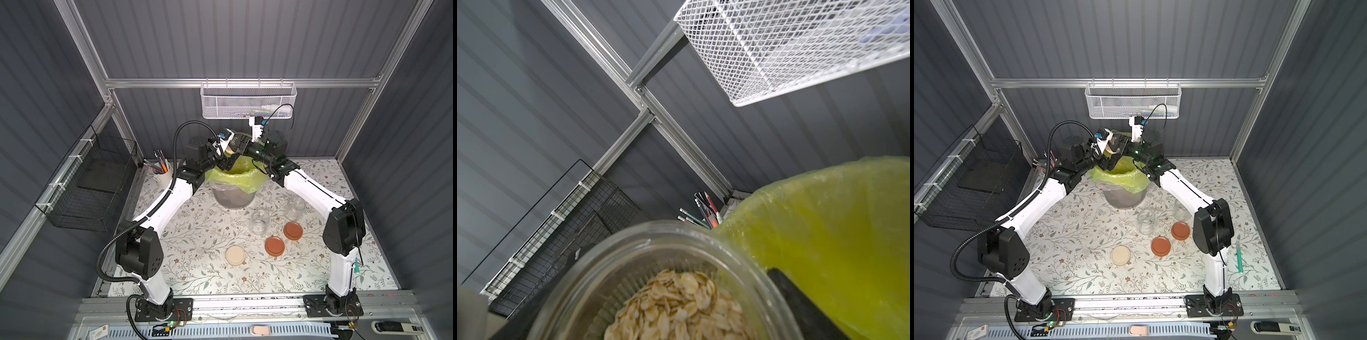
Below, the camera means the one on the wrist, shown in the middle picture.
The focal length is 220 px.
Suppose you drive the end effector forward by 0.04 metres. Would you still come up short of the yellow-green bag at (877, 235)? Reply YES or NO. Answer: YES
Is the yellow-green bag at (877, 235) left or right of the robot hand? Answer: It's right for the yellow-green bag at (877, 235).
